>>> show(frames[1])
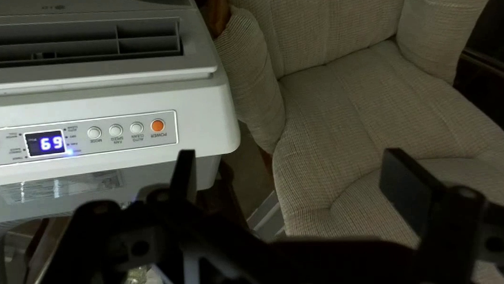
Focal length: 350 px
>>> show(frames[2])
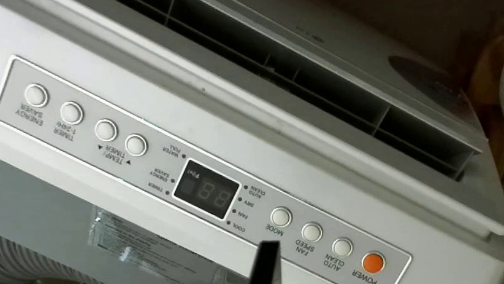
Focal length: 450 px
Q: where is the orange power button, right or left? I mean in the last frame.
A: Right.
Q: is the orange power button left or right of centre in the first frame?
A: Left.
